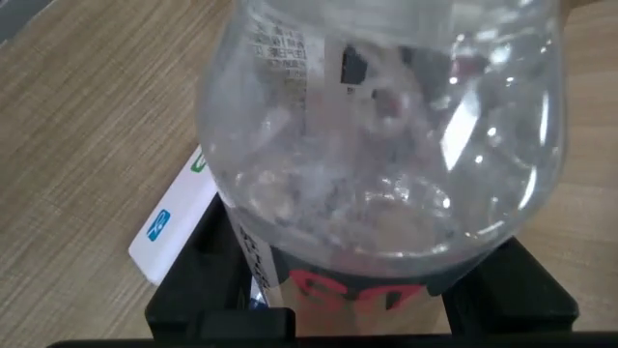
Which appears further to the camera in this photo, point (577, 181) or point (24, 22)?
point (577, 181)

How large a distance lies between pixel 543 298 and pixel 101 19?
0.748 ft

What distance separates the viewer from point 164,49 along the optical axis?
0.19m

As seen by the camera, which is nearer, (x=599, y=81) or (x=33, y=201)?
(x=33, y=201)

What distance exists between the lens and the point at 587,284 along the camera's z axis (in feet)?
1.09

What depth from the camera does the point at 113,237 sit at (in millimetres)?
189

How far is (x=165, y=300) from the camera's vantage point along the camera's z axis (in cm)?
7.1

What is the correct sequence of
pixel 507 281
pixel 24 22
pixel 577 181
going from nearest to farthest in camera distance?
1. pixel 507 281
2. pixel 24 22
3. pixel 577 181

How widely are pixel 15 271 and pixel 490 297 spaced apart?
21.8cm

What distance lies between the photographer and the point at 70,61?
0.17 meters

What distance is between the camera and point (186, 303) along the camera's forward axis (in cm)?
7.0

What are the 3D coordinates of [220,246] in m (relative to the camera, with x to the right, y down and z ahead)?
(-0.024, 0.020, 0.086)

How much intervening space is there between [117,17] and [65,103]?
0.186ft

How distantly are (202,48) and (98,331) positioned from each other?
188 mm

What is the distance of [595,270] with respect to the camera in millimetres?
338

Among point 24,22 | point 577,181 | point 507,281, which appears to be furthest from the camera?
point 577,181

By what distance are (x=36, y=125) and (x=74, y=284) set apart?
0.300 feet

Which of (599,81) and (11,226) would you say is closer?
(11,226)

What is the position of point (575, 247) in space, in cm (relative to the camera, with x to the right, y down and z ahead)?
(30.6, 8.5, 35.7)

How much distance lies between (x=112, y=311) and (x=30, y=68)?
0.14 m

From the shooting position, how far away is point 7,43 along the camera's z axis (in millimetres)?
154

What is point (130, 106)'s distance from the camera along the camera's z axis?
0.19 m

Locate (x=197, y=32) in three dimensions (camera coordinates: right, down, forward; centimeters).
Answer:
(-7.3, -9.2, 20.4)
